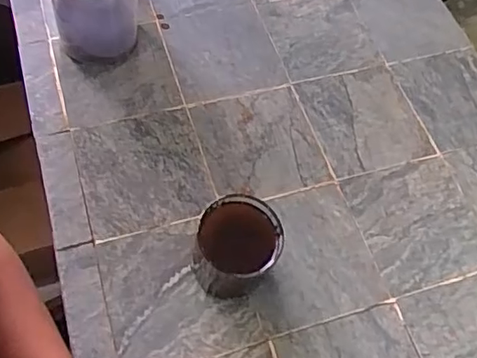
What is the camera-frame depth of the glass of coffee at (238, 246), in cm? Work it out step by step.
Edge pixels: (237, 193), (237, 297)
Actual size across the line of sight ≈ 10.8 cm
Apparent size = 297 − 193 = 104 px
Focal length ≈ 550 px
Distance from the camera = focal length × actual size / apparent size = 550 × 10.8 / 104 = 57.1 cm
